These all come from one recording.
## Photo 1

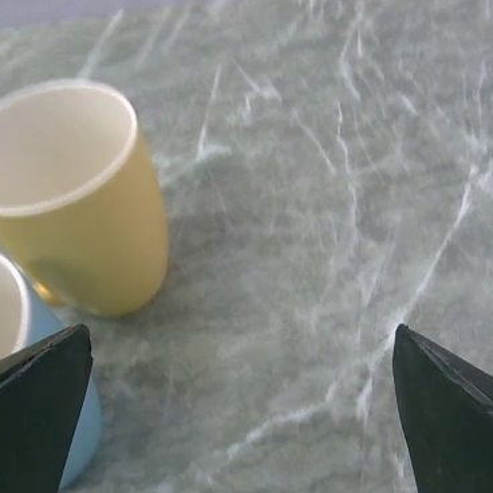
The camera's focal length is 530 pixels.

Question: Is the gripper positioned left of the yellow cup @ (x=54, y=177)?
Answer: Nope.

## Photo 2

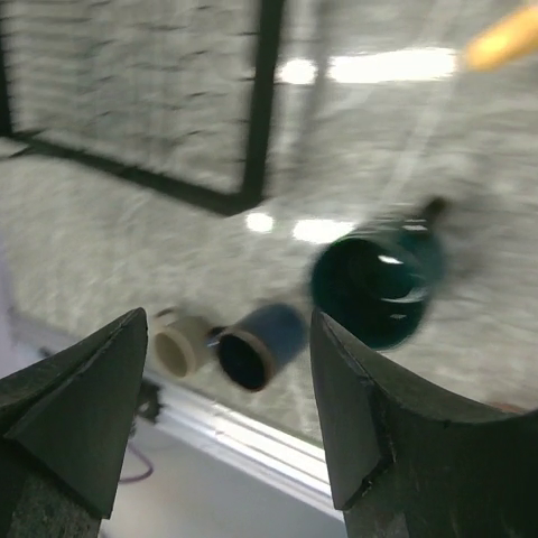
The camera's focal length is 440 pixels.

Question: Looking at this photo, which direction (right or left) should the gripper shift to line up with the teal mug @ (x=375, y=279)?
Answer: Right.

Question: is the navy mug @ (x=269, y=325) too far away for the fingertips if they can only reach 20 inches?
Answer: Nope.

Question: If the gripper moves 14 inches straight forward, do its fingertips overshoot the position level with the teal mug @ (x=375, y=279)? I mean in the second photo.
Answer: Yep.

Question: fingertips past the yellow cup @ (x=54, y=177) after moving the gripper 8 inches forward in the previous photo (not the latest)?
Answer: Yep.

